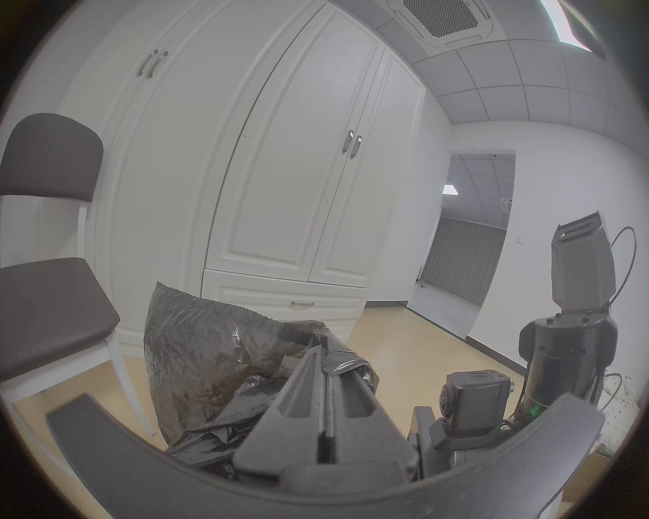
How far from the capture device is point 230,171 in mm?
463

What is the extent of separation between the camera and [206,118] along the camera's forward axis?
1.207 feet

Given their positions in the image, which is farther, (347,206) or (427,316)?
(427,316)

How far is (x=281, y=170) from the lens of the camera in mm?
543

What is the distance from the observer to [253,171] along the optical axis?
1.639 feet

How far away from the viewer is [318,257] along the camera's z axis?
0.727 m

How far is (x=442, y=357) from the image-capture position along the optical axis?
1181mm

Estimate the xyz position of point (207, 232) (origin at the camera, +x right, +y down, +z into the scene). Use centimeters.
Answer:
(-36.6, -8.7, 48.4)

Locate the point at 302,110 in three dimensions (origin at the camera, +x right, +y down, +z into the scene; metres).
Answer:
(-0.076, -0.530, 0.501)

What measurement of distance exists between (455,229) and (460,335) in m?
5.465

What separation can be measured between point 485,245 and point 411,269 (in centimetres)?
492.9

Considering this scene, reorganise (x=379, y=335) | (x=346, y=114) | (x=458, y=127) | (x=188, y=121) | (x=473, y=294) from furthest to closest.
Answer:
(x=473, y=294)
(x=458, y=127)
(x=379, y=335)
(x=346, y=114)
(x=188, y=121)

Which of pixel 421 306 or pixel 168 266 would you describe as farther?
pixel 421 306

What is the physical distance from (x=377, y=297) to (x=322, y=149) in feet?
5.669

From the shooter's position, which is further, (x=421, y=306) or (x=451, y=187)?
(x=451, y=187)

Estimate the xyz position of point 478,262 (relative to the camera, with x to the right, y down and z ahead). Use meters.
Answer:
(5.253, 0.053, 4.749)

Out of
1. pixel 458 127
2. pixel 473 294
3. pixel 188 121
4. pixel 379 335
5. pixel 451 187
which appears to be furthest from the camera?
pixel 473 294

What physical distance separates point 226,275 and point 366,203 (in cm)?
64.5

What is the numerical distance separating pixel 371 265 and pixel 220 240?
711mm

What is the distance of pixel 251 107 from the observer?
0.419m

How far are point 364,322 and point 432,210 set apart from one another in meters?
1.752

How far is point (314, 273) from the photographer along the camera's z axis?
0.741 m

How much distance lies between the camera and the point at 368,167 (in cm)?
71.4
